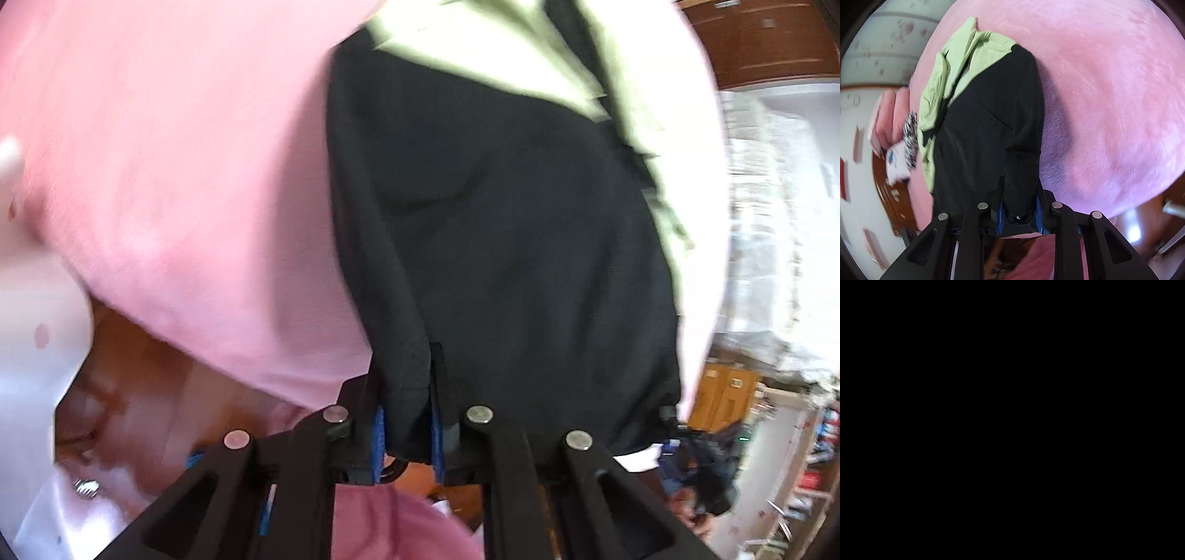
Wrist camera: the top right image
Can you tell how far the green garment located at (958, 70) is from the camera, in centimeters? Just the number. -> 25.1
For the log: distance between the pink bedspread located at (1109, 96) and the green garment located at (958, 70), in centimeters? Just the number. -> 30.1
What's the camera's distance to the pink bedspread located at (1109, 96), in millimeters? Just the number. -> 112
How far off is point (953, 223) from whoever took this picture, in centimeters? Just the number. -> 6.5
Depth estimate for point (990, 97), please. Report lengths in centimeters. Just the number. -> 20.3
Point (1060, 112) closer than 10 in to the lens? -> yes
